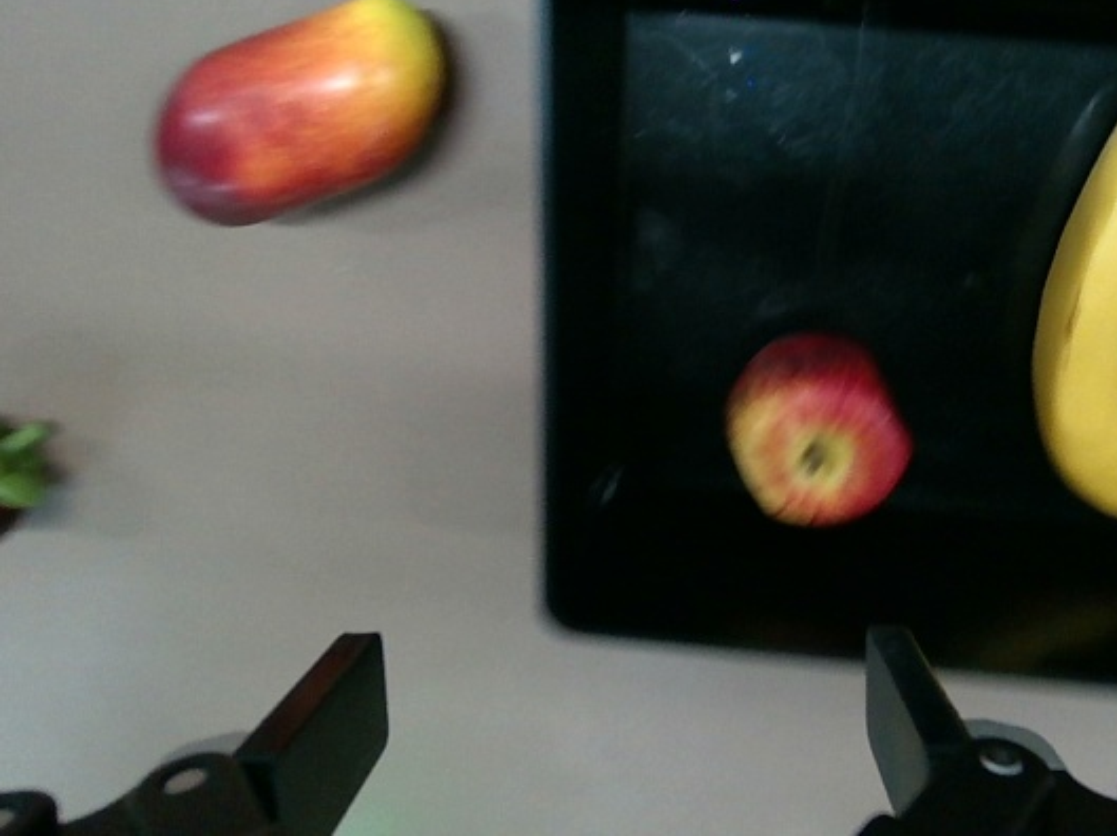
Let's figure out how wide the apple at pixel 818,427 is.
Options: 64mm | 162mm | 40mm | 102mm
64mm
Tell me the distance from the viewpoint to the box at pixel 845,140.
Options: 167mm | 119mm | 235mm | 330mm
330mm
